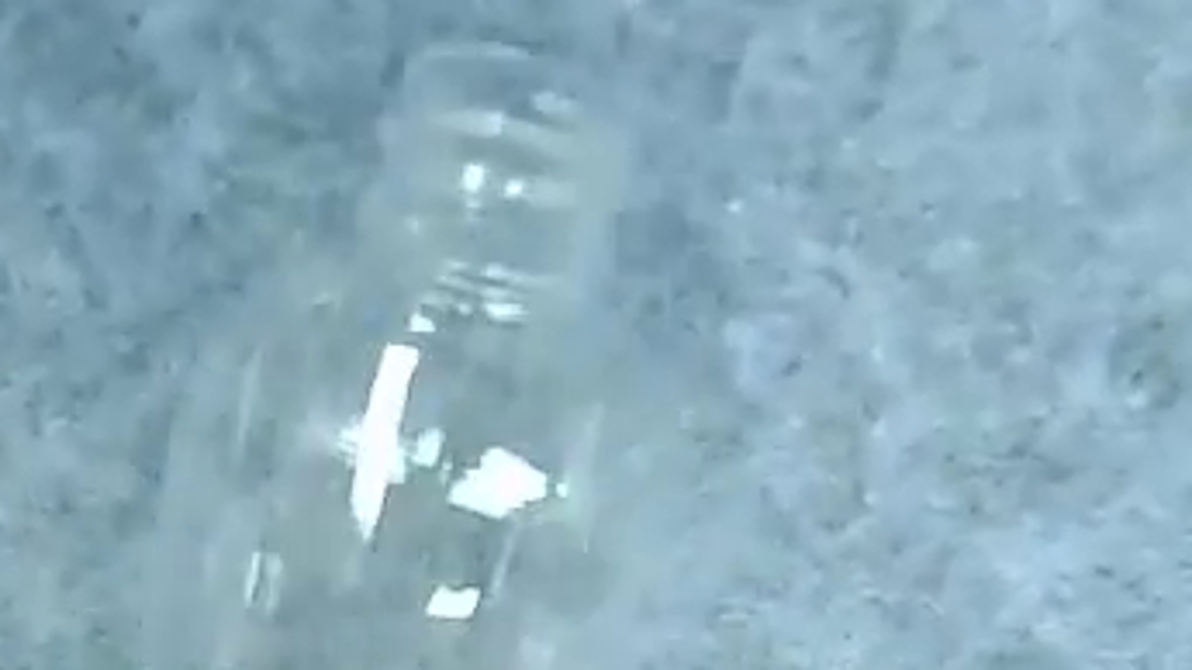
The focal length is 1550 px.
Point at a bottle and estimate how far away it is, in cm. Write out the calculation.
Position in the image: (374, 554)
Edge pixels: (149, 613), (551, 657)
Apparent size = sqrt((551 - 149)**2 + (657 - 613)**2) = 404 px
Actual size ~ 4.2 cm
Distance from the camera = focal length * actual size / apparent size = 1550 * 4.2 / 404 = 16.1 cm
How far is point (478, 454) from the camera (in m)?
0.149
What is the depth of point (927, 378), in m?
0.140
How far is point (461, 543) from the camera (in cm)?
15.5
